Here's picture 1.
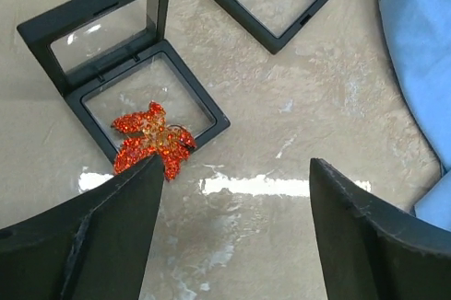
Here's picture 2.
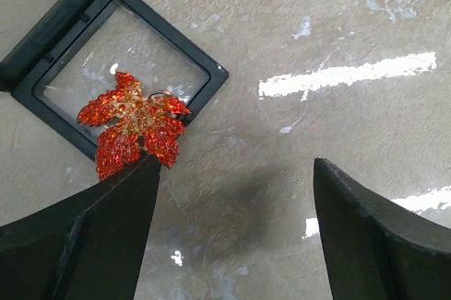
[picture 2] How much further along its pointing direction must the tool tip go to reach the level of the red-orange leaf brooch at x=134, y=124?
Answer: 1.6 centimeters
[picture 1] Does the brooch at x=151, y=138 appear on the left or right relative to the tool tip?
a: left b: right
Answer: a
